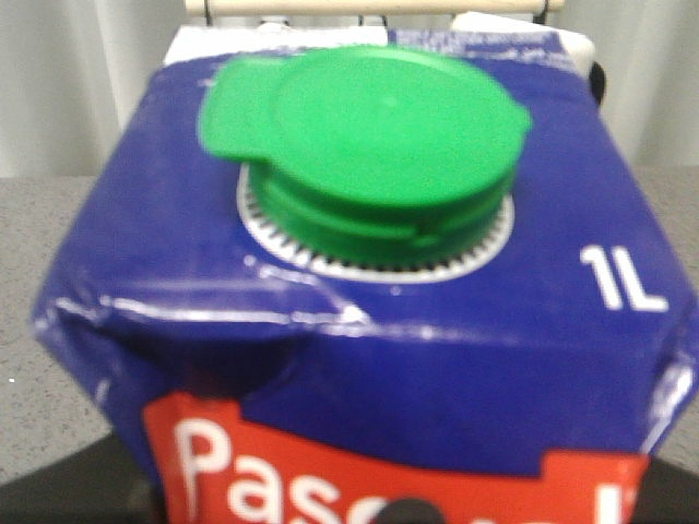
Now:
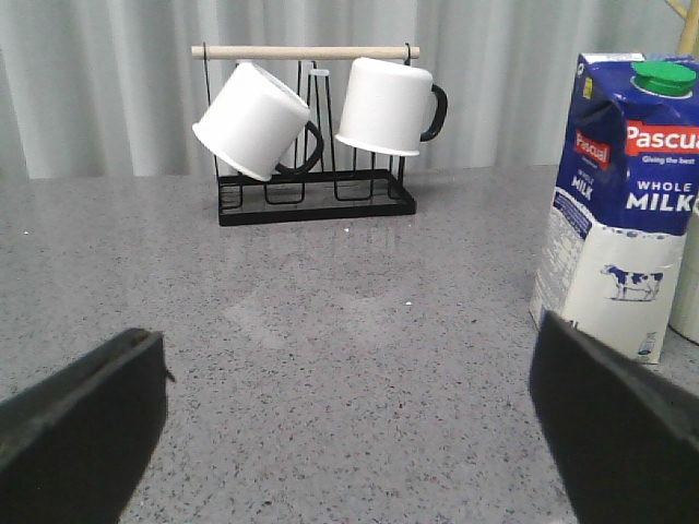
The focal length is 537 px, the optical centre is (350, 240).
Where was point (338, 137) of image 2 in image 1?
hidden
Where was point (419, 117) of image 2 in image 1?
hidden
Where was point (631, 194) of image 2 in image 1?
out of view
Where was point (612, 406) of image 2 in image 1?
on the gripper
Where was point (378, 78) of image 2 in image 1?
hidden
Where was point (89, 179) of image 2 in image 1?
[66, 184]
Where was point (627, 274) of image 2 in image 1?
out of view
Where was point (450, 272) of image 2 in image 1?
hidden
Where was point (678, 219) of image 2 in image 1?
out of view
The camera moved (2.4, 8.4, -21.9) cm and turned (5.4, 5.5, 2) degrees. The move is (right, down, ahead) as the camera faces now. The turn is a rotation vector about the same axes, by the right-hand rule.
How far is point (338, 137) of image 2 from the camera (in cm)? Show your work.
In image 1: hidden, so can't triangulate
Depth ≈ 57.7 cm
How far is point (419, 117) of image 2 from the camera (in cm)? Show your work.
In image 1: hidden, so can't triangulate
Depth ≈ 56.0 cm
